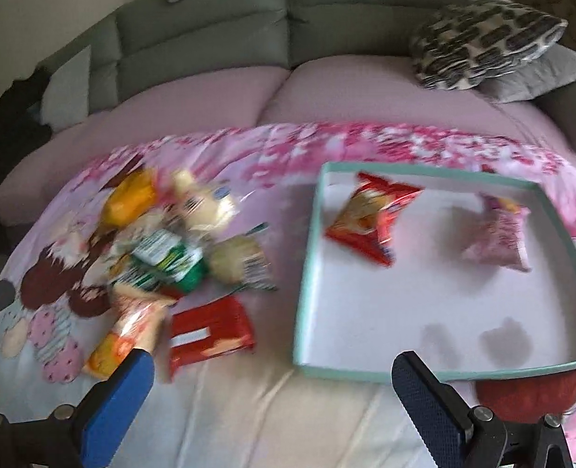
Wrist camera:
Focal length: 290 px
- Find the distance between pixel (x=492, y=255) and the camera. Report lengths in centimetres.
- It's about 20.9 centimetres away.
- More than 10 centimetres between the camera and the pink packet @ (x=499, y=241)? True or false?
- True.
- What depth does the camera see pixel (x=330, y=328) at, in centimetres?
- 21.7 centimetres, roughly.
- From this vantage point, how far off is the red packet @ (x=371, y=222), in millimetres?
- Looks like 244 millimetres.
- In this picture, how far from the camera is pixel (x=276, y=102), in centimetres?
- Somewhere near 59.6 centimetres.
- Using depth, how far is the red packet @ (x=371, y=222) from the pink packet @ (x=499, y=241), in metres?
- It's about 0.122 metres.
